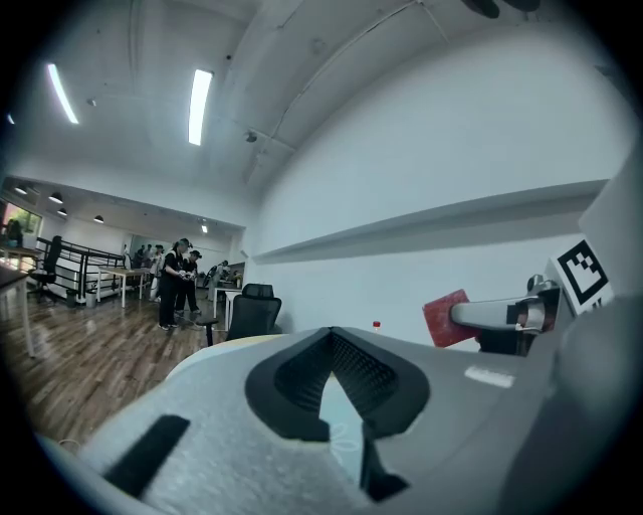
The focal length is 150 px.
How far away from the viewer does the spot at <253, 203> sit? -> 317.3 cm
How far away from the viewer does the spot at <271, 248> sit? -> 199.2 cm
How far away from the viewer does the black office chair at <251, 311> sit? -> 143.5 cm
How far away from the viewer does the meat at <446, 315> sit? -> 15.5 cm
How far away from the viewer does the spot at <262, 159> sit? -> 227.9 cm
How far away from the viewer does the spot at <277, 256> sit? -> 218.8 cm
